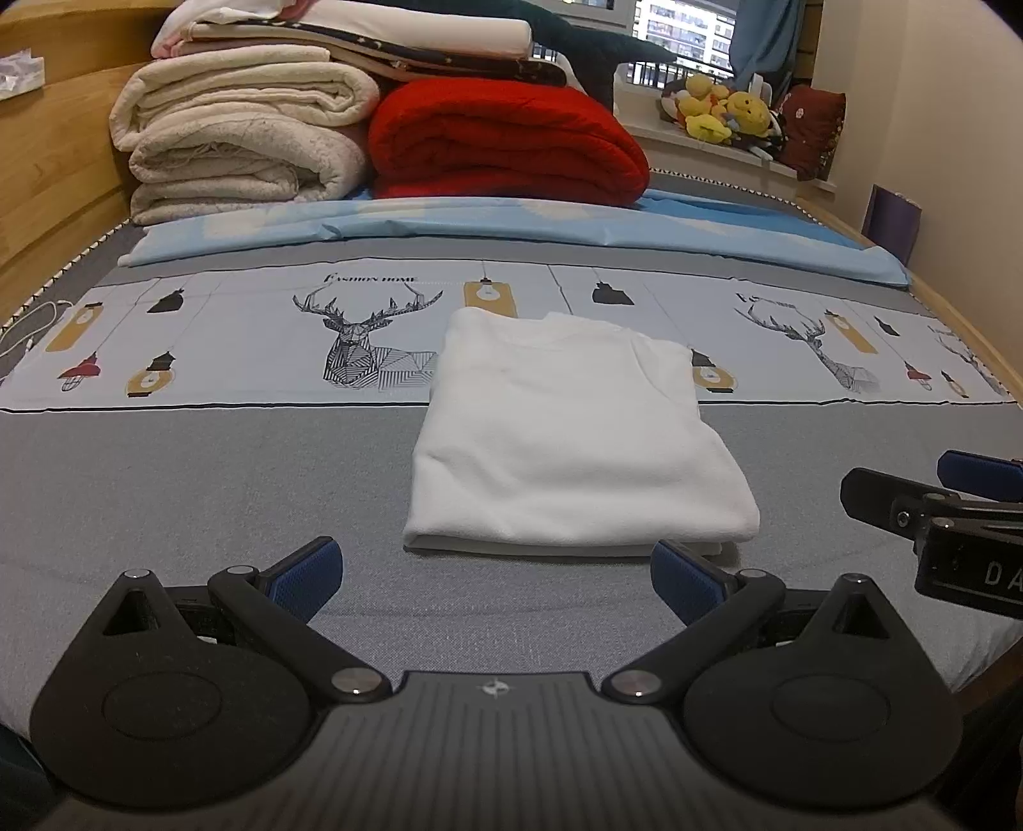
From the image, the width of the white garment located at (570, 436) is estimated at 23 centimeters.
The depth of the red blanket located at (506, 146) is 80 centimeters.
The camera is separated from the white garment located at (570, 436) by 34 centimeters.
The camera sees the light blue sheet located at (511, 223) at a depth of 76 centimeters.
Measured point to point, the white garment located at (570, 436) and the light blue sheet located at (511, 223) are 55 centimeters apart.
